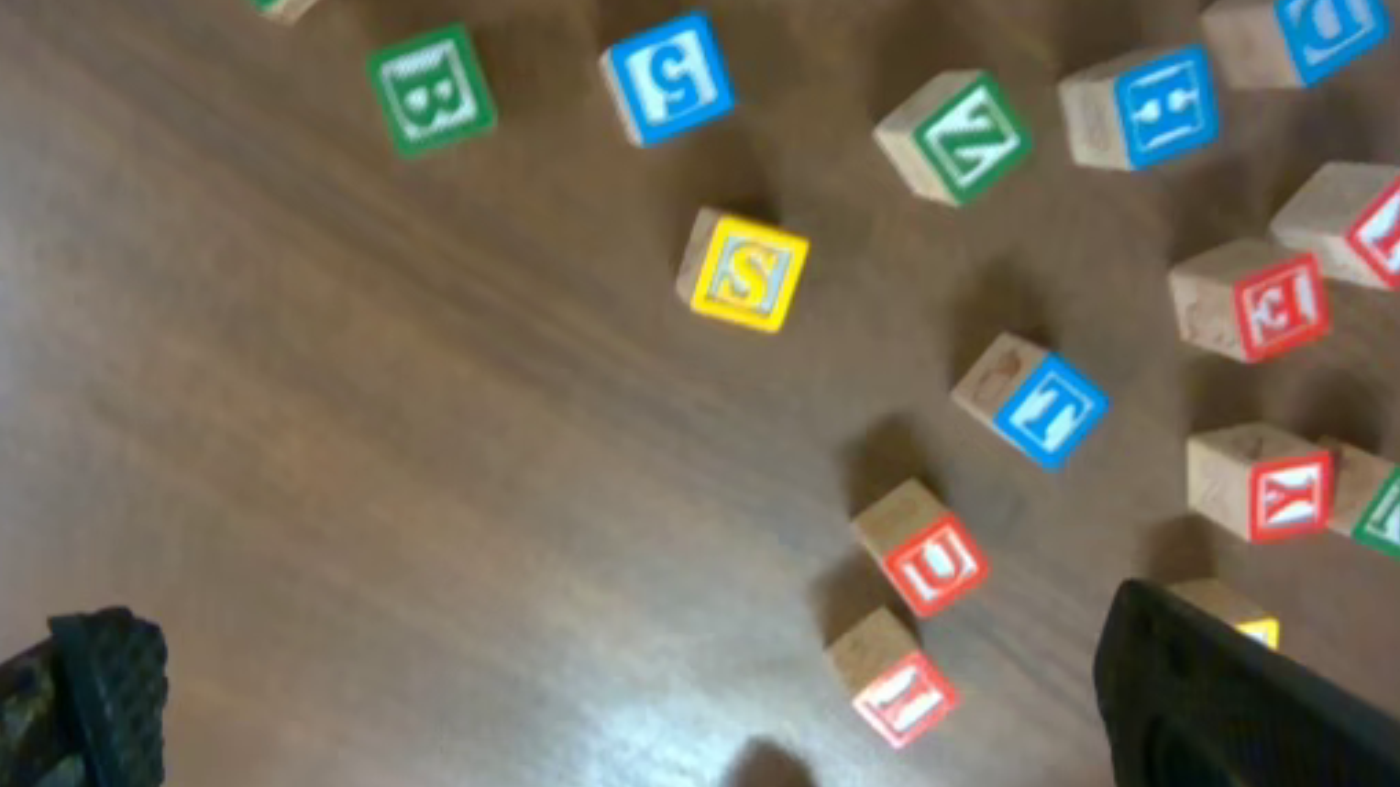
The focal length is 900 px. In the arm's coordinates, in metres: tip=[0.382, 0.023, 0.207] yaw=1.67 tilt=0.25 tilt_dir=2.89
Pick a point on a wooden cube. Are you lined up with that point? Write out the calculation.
Wooden cube: at (1258, 471)
Where the gripper would land: (546, 294)
Offset right in the picture ≈ 0.247 m
Offset up in the picture ≈ -0.058 m
Picture right, in the arm's axes = (cos(yaw), sin(yaw)) = (cos(1.67), sin(1.67)) = (-0.099, 0.995)
Picture up, in the arm's axes = (-sin(yaw), cos(yaw)) = (-0.995, -0.099)
Move = offset right × picture right + offset up × picture up = 0.247 × (-0.099, 0.995) + (-0.058) × (-0.995, -0.099) = (0.033, 0.252) m
Goal = tip + move = (0.382, 0.023) + (0.033, 0.252) = (0.415, 0.275) m
Distance to move = √(0.033² + 0.252²) = 0.254 m
Lined up (within 0.02 m)? 0.254 ≥ 0.02, so no
